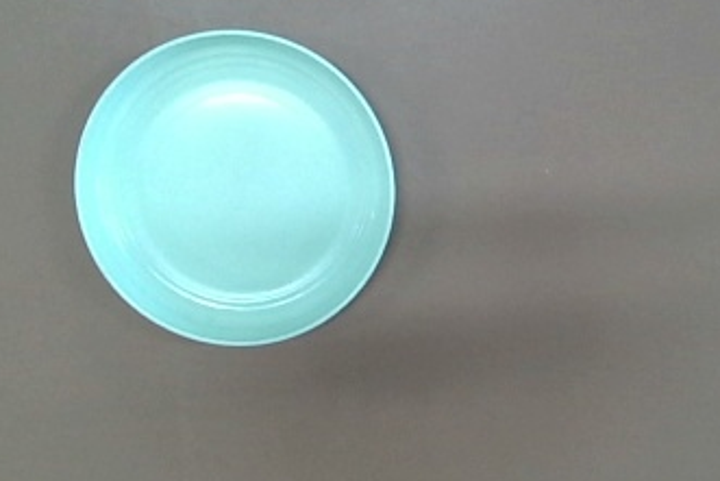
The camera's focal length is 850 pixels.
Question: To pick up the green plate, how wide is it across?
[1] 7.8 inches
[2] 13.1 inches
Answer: [1]

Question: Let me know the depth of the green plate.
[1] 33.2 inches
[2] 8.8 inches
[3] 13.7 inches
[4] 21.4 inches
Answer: [4]

